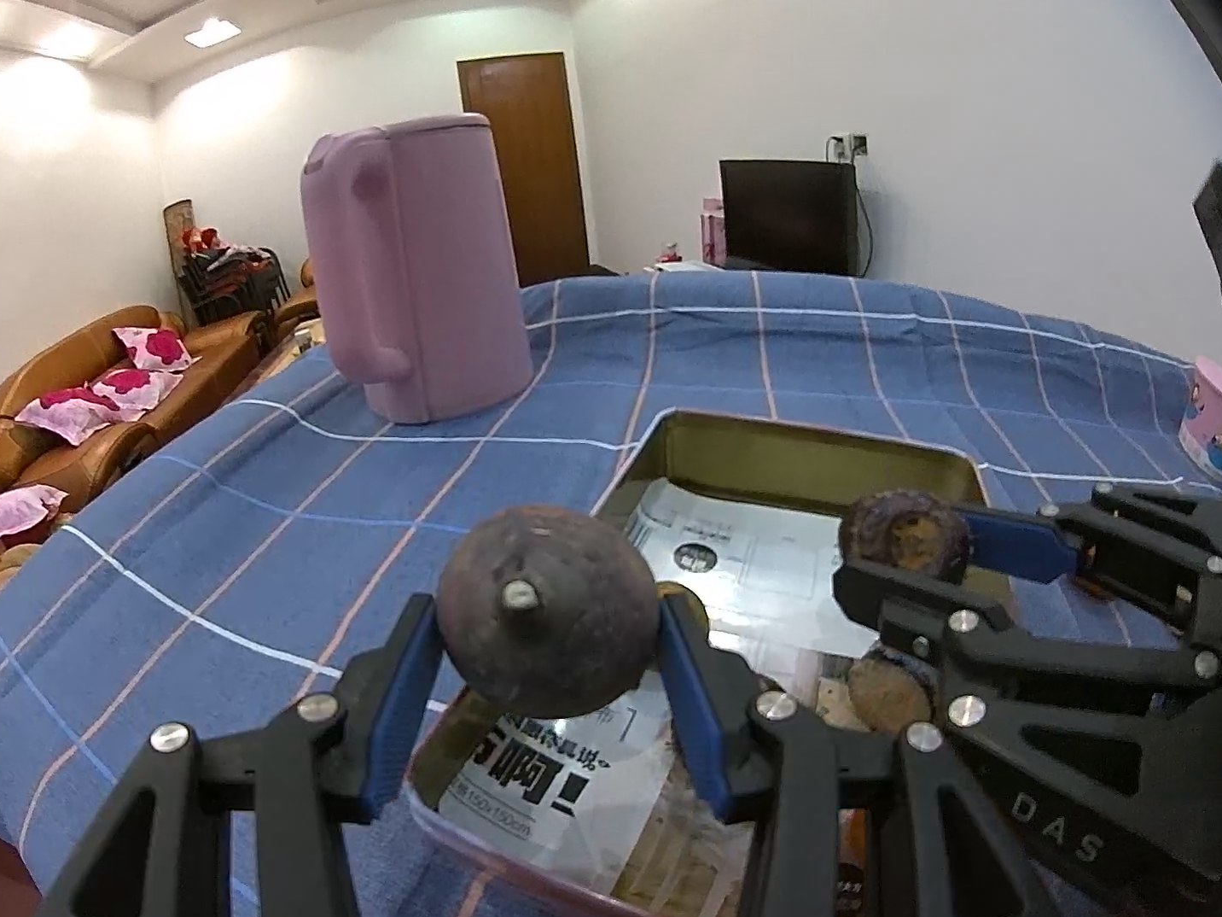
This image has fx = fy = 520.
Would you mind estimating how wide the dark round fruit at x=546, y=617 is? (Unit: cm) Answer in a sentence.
To fit around the dark round fruit at x=546, y=617, the fingers should spread 4.6 centimeters.
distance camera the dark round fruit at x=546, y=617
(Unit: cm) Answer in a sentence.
From where the picture was taken, the dark round fruit at x=546, y=617 is about 9.3 centimeters away.
